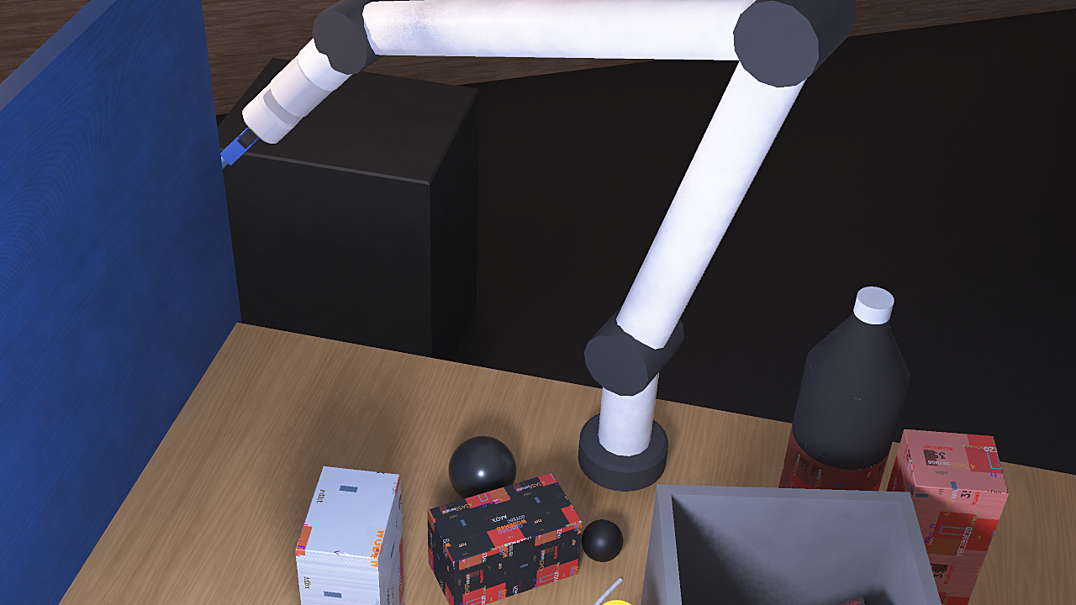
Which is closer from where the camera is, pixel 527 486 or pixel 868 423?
pixel 868 423

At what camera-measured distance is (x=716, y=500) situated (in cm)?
106.6

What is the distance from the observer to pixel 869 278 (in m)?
3.097

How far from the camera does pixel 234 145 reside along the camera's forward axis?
141.0 centimetres

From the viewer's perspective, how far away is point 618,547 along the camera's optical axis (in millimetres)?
1272

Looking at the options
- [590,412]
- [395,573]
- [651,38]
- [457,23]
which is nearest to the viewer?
[651,38]

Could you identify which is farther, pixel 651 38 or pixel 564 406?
pixel 564 406

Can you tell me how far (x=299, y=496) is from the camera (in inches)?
52.76

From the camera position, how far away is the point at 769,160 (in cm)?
346.9

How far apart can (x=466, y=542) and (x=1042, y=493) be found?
603 millimetres

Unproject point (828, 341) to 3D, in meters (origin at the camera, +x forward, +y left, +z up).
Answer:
(1.153, -0.246, -0.033)

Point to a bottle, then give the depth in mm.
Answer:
(848, 402), 1136 mm

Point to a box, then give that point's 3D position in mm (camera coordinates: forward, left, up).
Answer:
(503, 541), at (1209, 30, -212)

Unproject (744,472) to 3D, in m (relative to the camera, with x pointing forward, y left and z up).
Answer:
(1.389, -0.211, -0.174)

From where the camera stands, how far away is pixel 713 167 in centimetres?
110.3

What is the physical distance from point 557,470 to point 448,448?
0.379 feet

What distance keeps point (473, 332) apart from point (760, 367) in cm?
60.8

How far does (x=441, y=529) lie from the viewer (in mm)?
1216

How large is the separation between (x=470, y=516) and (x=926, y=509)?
39.8 centimetres
